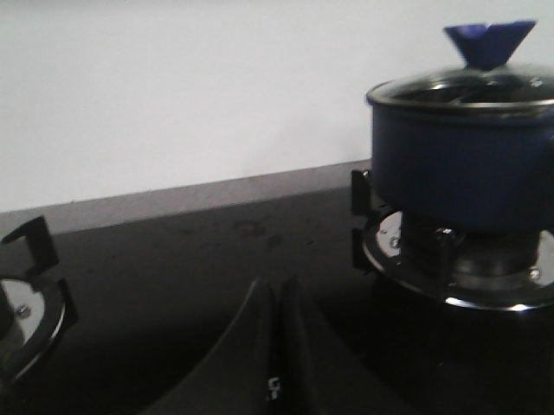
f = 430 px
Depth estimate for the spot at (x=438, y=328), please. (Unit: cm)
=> 30.3cm
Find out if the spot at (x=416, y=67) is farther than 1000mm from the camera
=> no
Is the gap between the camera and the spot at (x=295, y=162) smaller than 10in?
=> no
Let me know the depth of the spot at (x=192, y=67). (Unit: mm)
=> 534mm
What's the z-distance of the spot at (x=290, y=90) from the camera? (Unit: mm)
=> 571mm
